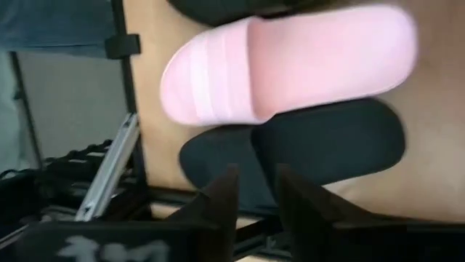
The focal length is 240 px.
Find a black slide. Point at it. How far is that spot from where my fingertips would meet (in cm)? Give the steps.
Where the fingertips would meet: at (256, 172), depth ≈ 10.9 cm
Black slide: at (338, 141), depth ≈ 22.8 cm
Forward = object depth - fingertip depth = 22.8 - 10.9 = 11.9 cm
Right of the fingertips ≈ 9.1 cm
Down from the fingertips ≈ -1.0 cm
Straight-line distance = sqrt(forward^2 + right^2 + down^2) = sqrt(11.9^2 + 9.1^2 + (-1.0)^2) = 15.0 cm
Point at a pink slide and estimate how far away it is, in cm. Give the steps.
Location: (259, 68)
Edges: (161, 80), (415, 54)
Size in the image = sqrt((415 - 161)^2 + (80 - 54)^2) = 255 px
True size ≈ 24.6 cm
Distance = focal length * true size / size in the image = 240 * 24.6 / 255 = 23.2 cm
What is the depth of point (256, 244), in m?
0.235
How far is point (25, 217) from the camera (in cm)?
40.6
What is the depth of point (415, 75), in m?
0.213
